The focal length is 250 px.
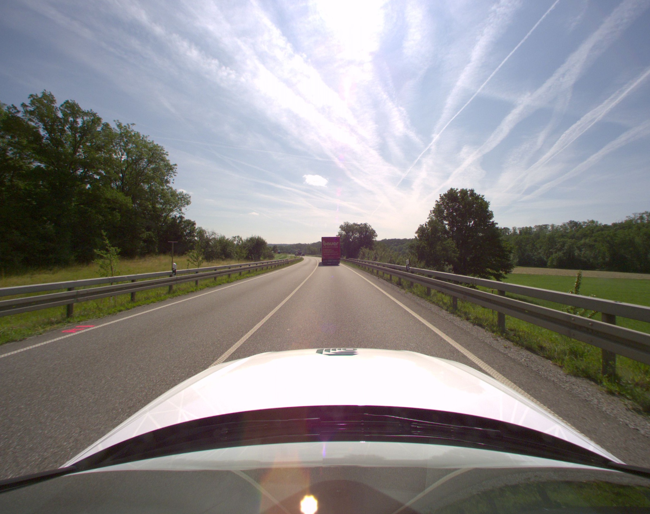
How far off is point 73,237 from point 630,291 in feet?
400

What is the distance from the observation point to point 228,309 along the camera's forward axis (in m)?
7.08

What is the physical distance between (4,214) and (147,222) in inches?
913

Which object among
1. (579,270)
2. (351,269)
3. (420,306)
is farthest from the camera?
(351,269)

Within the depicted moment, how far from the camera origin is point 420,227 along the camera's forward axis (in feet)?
134

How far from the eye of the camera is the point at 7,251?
26.0 metres

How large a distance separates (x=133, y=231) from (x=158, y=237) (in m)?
11.4

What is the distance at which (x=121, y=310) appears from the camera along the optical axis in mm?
7446

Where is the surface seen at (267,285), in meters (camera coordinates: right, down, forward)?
(-2.75, 1.37, 12.35)

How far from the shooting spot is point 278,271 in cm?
2286

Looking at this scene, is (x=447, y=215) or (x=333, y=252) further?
(x=447, y=215)

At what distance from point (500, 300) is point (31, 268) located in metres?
40.8

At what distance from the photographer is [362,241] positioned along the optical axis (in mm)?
57600

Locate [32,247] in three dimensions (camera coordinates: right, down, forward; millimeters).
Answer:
(-31017, -1046, 27840)

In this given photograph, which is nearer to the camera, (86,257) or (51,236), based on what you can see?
(51,236)

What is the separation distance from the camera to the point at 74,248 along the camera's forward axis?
33943mm

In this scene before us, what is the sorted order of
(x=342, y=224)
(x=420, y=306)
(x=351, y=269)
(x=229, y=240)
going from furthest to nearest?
(x=229, y=240) → (x=342, y=224) → (x=351, y=269) → (x=420, y=306)

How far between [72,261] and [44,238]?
3666mm

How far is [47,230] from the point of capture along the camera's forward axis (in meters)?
28.1

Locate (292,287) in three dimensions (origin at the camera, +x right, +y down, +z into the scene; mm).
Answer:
(-1421, 1350, 11296)

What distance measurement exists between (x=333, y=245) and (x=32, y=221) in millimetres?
33239

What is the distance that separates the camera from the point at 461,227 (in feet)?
164

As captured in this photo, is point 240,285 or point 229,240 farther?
point 229,240
